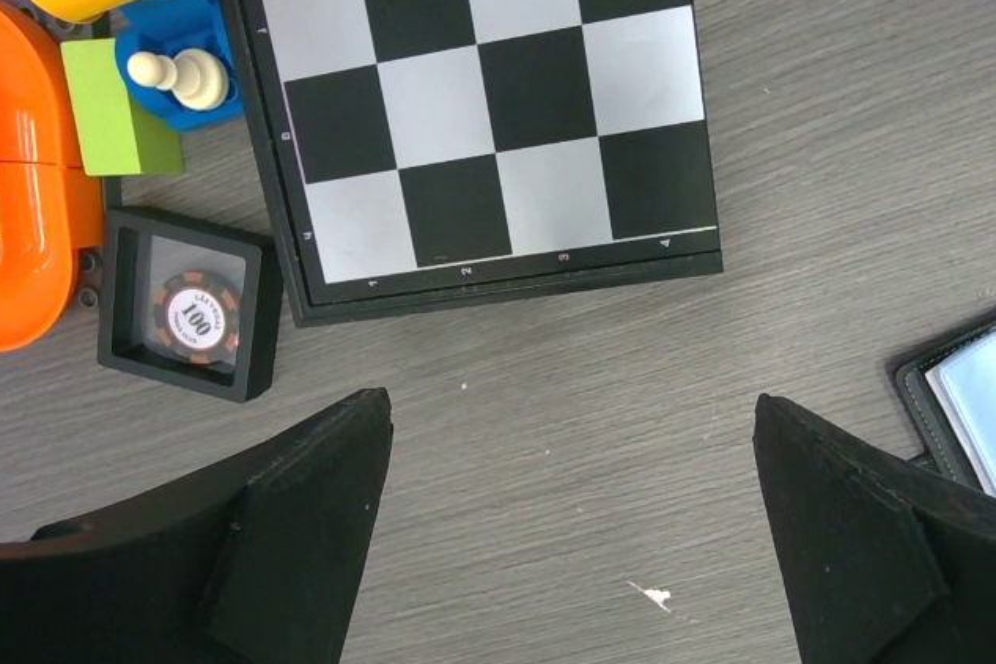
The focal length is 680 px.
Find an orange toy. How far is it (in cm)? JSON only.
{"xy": [14, 202], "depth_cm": 27.0}
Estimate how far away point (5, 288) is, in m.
0.281
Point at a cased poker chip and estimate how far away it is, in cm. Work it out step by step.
Pixel: (195, 304)
Edges: (196, 271), (196, 364)
Span in pixels = 364 − 271 = 93 px
True span ≈ 4.1 cm
Depth = focal length × true span / span in pixels = 680 × 4.1 / 93 = 30.0 cm
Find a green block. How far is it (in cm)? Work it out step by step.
Pixel: (129, 140)
Edges: (110, 40), (134, 173)
Span in pixels = √((134 − 110)² + (173 − 40)²) = 135 px
True span ≈ 4.9 cm
Depth = focal length × true span / span in pixels = 680 × 4.9 / 135 = 24.7 cm
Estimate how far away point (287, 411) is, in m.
0.307
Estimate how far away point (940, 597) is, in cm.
7.4
